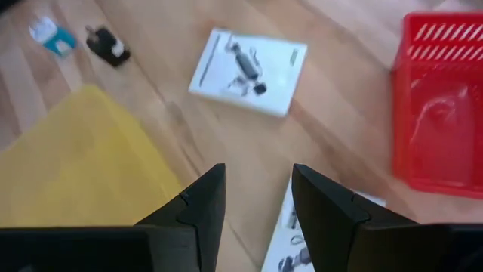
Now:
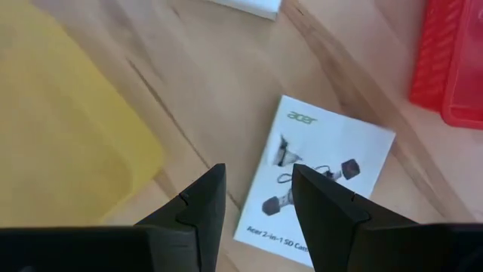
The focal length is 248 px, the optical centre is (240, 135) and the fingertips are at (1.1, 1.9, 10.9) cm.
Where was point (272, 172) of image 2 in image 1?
[286, 234]
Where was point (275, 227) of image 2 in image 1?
out of view
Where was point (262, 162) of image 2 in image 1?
[277, 225]
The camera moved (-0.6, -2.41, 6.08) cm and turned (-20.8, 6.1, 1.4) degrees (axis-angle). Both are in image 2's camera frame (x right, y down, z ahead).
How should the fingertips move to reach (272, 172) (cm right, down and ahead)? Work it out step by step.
Match in image 1: (286, 234)
Lens distortion: small
Without the rotation = (286, 234) rotated by (20.8, -6.1, -1.4) degrees = (258, 138)
Parallax in y = 138 - 172 = -34 px
Pixels from centre = 138 - 135 = 3 px
Depth = (focal length × move down - pixels from centre × move ahead) / parallax = (248 × (-2.41) - 3 × 6.08) / (-34) = (-597.68 - 18.24) / (-34) = -615.92 / (-34) = 18.1 cm
Right of the camera = (x - centre x) × depth / focal length = (272 - 240) × 18.1 / 248 = 2.3 cm
Down from the camera = (y - centre y) × depth / focal length = (172 - 135) × 18.1 / 248 = 2.7 cm
Offset = (right, down, depth) - fingertips = (2.3, 2.7, 18.1) - (1.1, 1.9, 10.9) = (1.2, 0.8, 7.2) cm
Between the fingers? no
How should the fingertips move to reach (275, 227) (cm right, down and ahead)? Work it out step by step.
Match in image 1: out of view, so can't triangulate
Estimated depth ≈ 19.1 cm
Right of the camera = (x - centre x) × depth / focal length = (275 - 240) × 19.1 / 248 = 2.7 cm
Down from the camera = (y - centre y) × depth / focal length = (227 - 135) × 19.1 / 248 = 7.1 cm
Offset = (right, down, depth) - fingertips = (2.7, 7.1, 19.1) - (1.1, 1.9, 10.9) = (1.6, 5.2, 8.2) cm
Between the fingers? no
